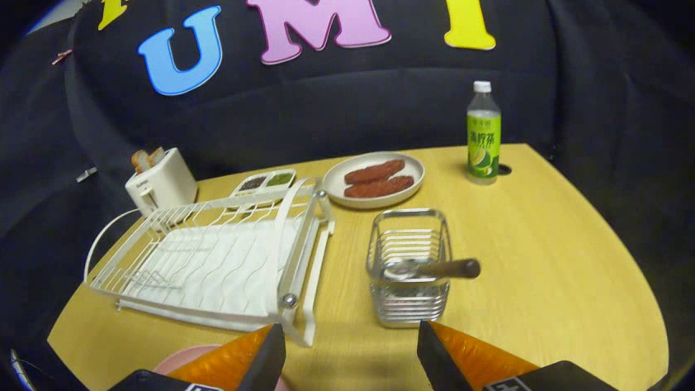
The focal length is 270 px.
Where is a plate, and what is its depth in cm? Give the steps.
Position in the image: (368, 159)
Opposite edges: (323, 180), (422, 180)
Apparent span = 422 - 323 = 99 px
Real span: about 19.6 cm
Depth = focal length * real span / apparent span = 270 * 19.6 / 99 = 53.5 cm
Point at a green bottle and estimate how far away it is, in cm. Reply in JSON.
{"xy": [482, 112], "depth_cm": 37.1}
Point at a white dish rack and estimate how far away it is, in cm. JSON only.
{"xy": [207, 269], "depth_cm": 38.3}
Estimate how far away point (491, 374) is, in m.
0.079
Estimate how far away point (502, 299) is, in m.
0.253
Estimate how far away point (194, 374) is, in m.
0.078
